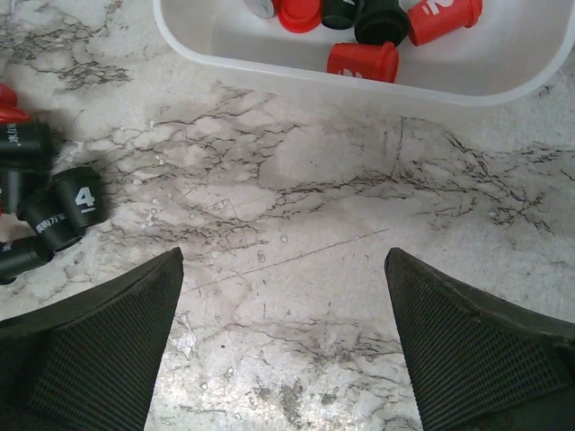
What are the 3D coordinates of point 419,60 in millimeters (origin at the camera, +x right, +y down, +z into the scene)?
(94, -114, 254)

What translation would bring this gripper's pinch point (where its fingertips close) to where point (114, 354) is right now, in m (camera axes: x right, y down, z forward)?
(-0.040, 0.018, -0.057)

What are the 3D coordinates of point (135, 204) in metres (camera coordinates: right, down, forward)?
(-0.124, -0.011, 0.284)

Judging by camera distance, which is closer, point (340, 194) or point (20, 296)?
point (340, 194)

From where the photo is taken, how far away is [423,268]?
0.116 m

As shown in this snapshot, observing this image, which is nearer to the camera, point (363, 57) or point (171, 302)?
point (171, 302)

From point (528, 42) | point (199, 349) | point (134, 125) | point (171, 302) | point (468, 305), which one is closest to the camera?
point (468, 305)

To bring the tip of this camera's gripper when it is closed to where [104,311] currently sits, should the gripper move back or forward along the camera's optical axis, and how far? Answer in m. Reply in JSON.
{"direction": "back", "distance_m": 0.062}

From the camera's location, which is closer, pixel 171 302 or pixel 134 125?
pixel 171 302

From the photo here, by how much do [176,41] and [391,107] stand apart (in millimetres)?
141

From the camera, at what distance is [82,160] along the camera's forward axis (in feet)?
0.967

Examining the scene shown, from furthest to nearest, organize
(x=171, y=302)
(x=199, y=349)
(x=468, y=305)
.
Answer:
1. (x=199, y=349)
2. (x=171, y=302)
3. (x=468, y=305)

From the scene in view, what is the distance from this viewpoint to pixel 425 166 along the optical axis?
25.1 centimetres

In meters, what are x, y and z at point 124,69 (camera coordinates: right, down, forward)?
(-0.139, -0.125, 0.295)

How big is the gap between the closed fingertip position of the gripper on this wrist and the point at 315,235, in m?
0.113

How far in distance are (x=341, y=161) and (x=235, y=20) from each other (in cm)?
14.3

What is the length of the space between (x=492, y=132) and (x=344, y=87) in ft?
0.395

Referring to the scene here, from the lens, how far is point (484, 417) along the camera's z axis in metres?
0.077

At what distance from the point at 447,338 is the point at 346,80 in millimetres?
151

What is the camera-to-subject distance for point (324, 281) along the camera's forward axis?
10.07 inches

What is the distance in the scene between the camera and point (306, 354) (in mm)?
254

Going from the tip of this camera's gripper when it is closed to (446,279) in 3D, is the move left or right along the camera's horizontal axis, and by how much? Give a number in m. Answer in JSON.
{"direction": "right", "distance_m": 0.054}

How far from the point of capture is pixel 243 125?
274 millimetres

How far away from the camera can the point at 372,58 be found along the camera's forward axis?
0.747ft

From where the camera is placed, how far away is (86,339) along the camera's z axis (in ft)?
0.260

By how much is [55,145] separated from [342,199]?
0.814ft

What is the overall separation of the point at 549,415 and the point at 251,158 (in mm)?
238
